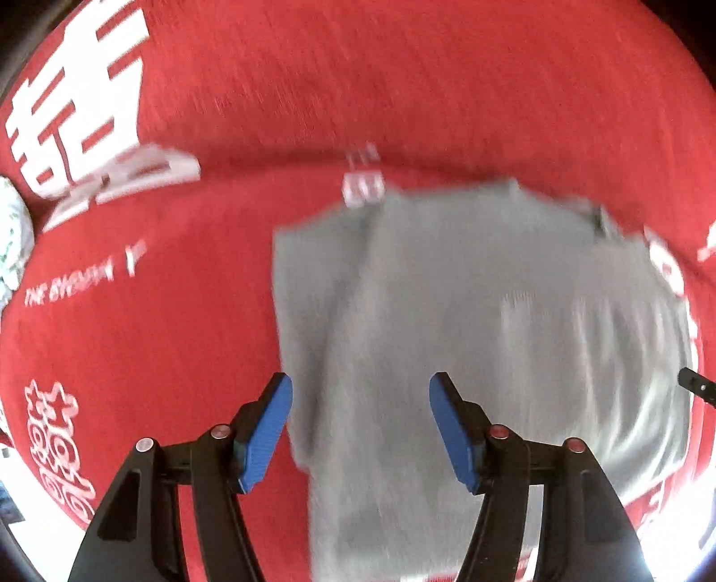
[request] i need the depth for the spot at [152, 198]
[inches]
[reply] 7.6 in
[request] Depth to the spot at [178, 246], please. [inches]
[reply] 6.9 in
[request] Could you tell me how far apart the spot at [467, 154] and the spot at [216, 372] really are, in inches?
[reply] 10.4 in
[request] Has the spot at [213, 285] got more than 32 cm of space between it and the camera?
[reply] No
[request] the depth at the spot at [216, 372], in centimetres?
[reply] 15.0 cm
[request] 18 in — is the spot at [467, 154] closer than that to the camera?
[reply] Yes
